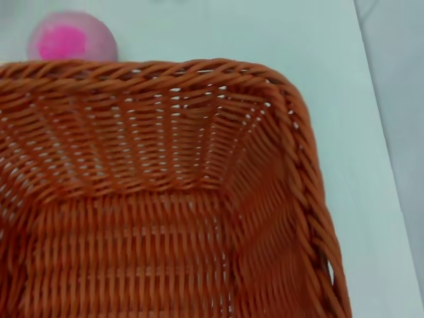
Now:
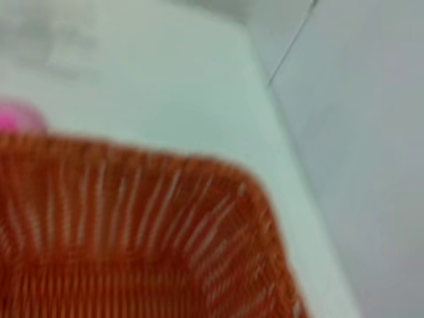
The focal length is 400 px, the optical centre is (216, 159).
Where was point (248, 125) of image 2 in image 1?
[326, 61]
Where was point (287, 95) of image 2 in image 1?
[379, 30]
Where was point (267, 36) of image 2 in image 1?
out of view
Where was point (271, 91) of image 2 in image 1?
[362, 23]
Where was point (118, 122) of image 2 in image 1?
[187, 43]
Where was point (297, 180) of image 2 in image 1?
[370, 128]
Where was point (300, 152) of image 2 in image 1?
[380, 98]
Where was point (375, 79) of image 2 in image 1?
out of view
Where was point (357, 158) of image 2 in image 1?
out of view
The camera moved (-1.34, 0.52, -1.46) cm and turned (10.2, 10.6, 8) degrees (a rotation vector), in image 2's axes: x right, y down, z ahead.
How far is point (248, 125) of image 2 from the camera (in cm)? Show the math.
Same point in image 1: (326, 61)
Lens distortion: small
Without the rotation = (326, 61) rotated by (-10.2, -10.6, -8) degrees = (239, 127)
Disparity in x = 239 - 248 = -9 px, too small to triangulate
Estimated depth ~ 52.5 cm
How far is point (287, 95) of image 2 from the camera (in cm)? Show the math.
Same point in image 1: (379, 30)
Lens distortion: small
Without the rotation = (379, 30) rotated by (-10.2, -10.6, -8) degrees = (280, 95)
Disparity in x = 280 - 287 = -7 px, too small to triangulate
Estimated depth ~ 56.5 cm
